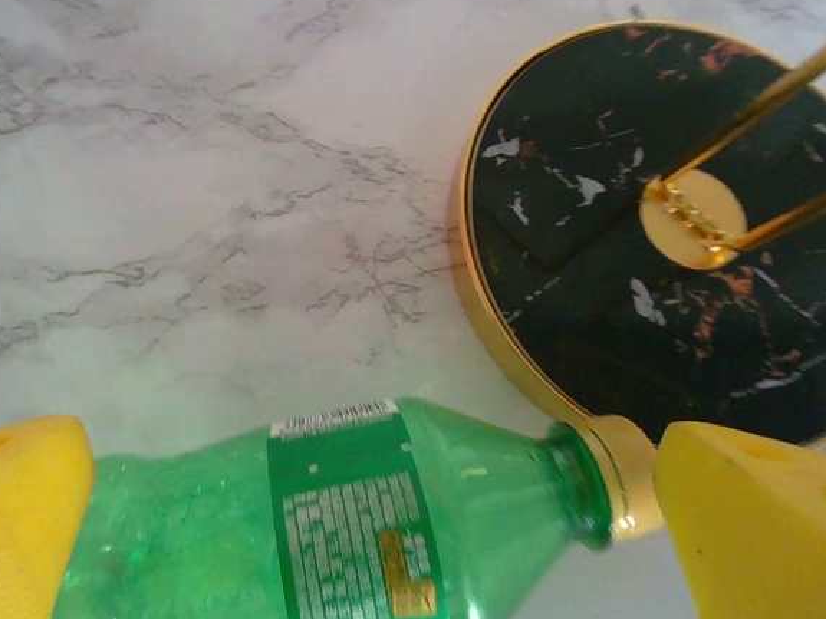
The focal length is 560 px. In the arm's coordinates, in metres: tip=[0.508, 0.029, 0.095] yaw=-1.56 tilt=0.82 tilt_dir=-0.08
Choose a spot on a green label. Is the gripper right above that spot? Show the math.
Green label: pixel (351, 520)
Going straight down, the gripper lands at: (360, 449)
Error right in the image ≈ -0.001 m
Error up in the image ≈ -0.014 m
Image right, in the arm's axes = (cos(yaw), sin(yaw)) = (cos(-1.56), sin(-1.56)) = (0.011, -1.000)
Image up, in the arm's axes = (-sin(yaw), cos(yaw)) = (1.000, 0.011)
Move = error right × image right + error up × image up = -0.001 × (0.011, -1.000) + (-0.014) × (1.000, 0.011) = (-0.014, 0.001) m
Goal = tip + move = (0.508, 0.029) + (-0.014, 0.001) = (0.494, 0.030) m
Length of the move = √((-0.014)² + 0.001²) = 0.014 m
Lined up (within 0.02 m)? 0.014 < 0.02, so yes
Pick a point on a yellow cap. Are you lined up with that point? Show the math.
Yellow cap: pixel (619, 445)
Going straight down, the gripper lands at: (360, 449)
Error right in the image ≈ 0.066 m
Error up in the image ≈ 0.001 m
Image right, in the arm's axes = (cos(yaw), sin(yaw)) = (cos(-1.56), sin(-1.56)) = (0.011, -1.000)
Image up, in the arm's axes = (-sin(yaw), cos(yaw)) = (1.000, 0.011)
Move = error right × image right + error up × image up = 0.066 × (0.011, -1.000) + 0.001 × (1.000, 0.011) = (0.002, -0.066) m
Goal = tip + move = (0.508, 0.029) + (0.002, -0.066) = (0.510, -0.037) m
Length of the move = √(0.002² + (-0.066)²) = 0.066 m
Lined up (within 0.02 m)? 0.066 ≥ 0.02, so no
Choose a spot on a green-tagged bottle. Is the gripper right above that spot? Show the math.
Green-tagged bottle: pixel (405, 507)
Going straight down, the gripper lands at: (360, 449)
Error right in the image ≈ 0.010 m
Error up in the image ≈ -0.011 m
Image right, in the arm's axes = (cos(yaw), sin(yaw)) = (cos(-1.56), sin(-1.56)) = (0.011, -1.000)
Image up, in the arm's axes = (-sin(yaw), cos(yaw)) = (1.000, 0.011)
Move = error right × image right + error up × image up = 0.010 × (0.011, -1.000) + (-0.011) × (1.000, 0.011) = (-0.011, -0.010) m
Goal = tip + move = (0.508, 0.029) + (-0.011, -0.010) = (0.497, 0.019) m
Length of the move = √((-0.011)² + (-0.010)²) = 0.015 m
Lined up (within 0.02 m)? 0.015 < 0.02, so yes
